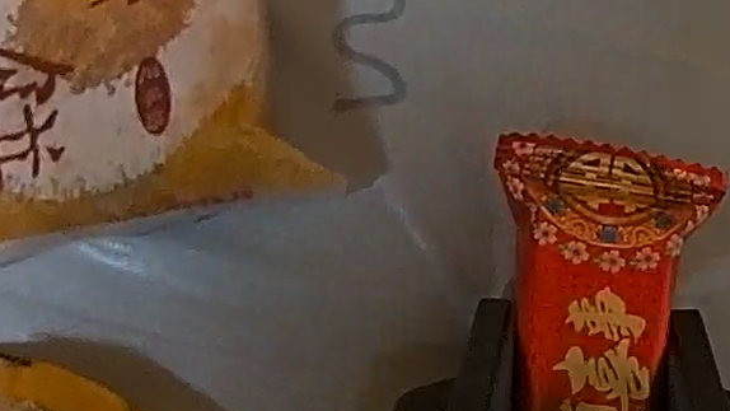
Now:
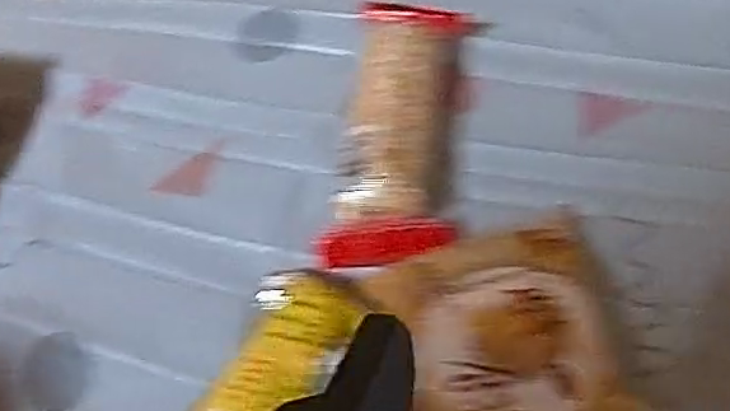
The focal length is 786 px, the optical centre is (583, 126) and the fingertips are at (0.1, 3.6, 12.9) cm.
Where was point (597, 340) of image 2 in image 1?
[243, 20]
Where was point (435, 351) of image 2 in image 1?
out of view
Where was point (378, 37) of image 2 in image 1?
out of view
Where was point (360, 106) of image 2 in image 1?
out of view
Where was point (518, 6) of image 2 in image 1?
out of view
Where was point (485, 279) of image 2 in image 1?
out of view
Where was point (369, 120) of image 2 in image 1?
out of view
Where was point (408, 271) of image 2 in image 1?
out of view
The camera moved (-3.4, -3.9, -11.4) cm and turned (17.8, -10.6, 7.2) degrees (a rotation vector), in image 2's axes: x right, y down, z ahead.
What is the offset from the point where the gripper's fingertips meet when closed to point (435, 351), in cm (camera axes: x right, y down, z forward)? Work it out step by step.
In image 1: out of view, so can't triangulate
Depth by eye ≈ 22.1 cm
Right of the camera ≈ -4.3 cm
Down from the camera ≈ 6.6 cm
From the fingertips = (right, down, depth) − fingertips = (-4.3, 6.6, 22.1) − (0.1, 3.6, 12.9) = (-4.4, 3.0, 9.2) cm
Between the fingers? no
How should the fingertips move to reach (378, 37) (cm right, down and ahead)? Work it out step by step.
In image 1: out of view, so can't triangulate
Depth by eye ≈ 30.8 cm
Right of the camera ≈ -8.3 cm
Down from the camera ≈ -3.6 cm
From the fingertips = (right, down, depth) − fingertips = (-8.3, -3.6, 30.8) − (0.1, 3.6, 12.9) = (-8.4, -7.2, 17.9) cm
Between the fingers? no
